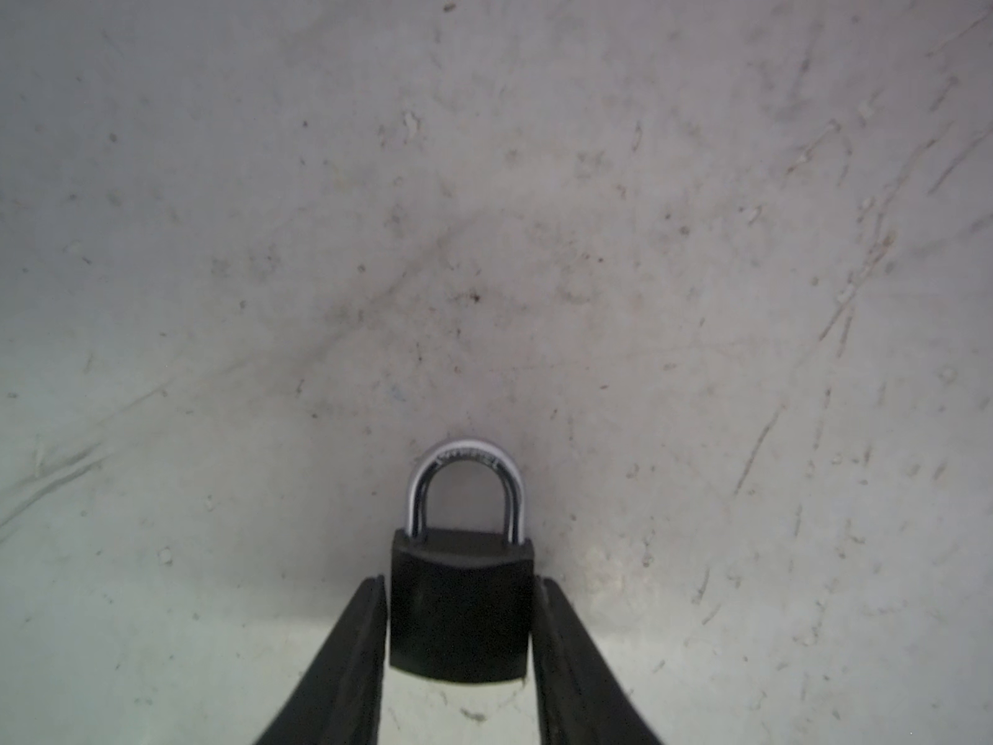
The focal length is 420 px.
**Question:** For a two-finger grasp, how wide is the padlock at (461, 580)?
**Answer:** 31 mm

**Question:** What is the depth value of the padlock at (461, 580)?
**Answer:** 88 mm

